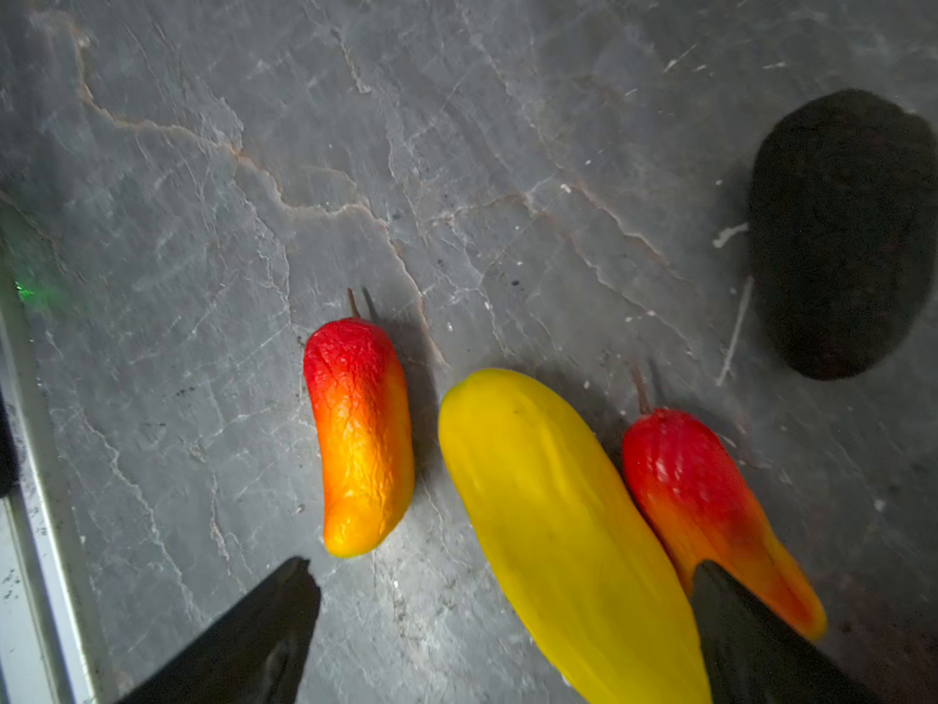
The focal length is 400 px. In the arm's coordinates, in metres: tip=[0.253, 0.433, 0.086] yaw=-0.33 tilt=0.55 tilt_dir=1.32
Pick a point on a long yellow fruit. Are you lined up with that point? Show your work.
Long yellow fruit: pixel (581, 563)
Spot straight below the gripper: (514, 522)
Gap right in the image: about 0.022 m
Gap up in the image: about -0.011 m
Image right, in the arm's axes = (cos(yaw), sin(yaw)) = (cos(-0.33), sin(-0.33)) = (0.946, -0.324)
Image up, in the arm's axes = (-sin(yaw), cos(yaw)) = (0.324, 0.946)
Move = gap right * image right + gap up * image up = 0.022 * (0.946, -0.324) + (-0.011) * (0.324, 0.946) = (0.017, -0.018) m
Goal = tip + move = (0.253, 0.433) + (0.017, -0.018) = (0.270, 0.415) m
Length of the move = sqrt(0.017^2 + (-0.018)^2) = 0.025 m
Lined up (within 0.02 m)? 0.025 >= 0.02, so no
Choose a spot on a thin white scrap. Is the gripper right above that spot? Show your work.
Thin white scrap: pixel (729, 233)
Spot straight below the gripper: (514, 522)
Gap right in the image: about 0.090 m
Gap up in the image: about 0.101 m
Image right, in the arm's axes = (cos(yaw), sin(yaw)) = (cos(-0.33), sin(-0.33)) = (0.946, -0.324)
Image up, in the arm's axes = (-sin(yaw), cos(yaw)) = (0.324, 0.946)
Move = gap right * image right + gap up * image up = 0.090 * (0.946, -0.324) + 0.101 * (0.324, 0.946) = (0.118, 0.066) m
Goal = tip + move = (0.253, 0.433) + (0.118, 0.066) = (0.371, 0.499) m
Length of the move = sqrt(0.118^2 + 0.066^2) = 0.135 m
Lined up (within 0.02 m)? 0.135 >= 0.02, so no
